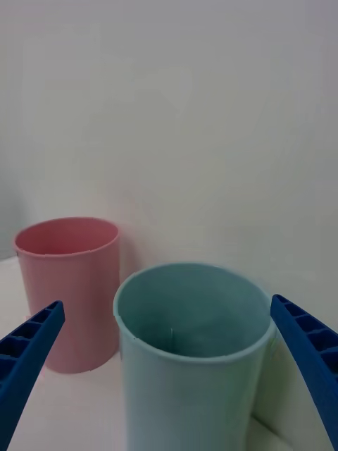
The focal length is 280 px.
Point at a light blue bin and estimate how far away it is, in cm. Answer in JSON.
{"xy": [196, 348], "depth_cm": 39.9}
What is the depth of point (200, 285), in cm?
37.0
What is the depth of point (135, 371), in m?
0.254
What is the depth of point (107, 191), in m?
0.521
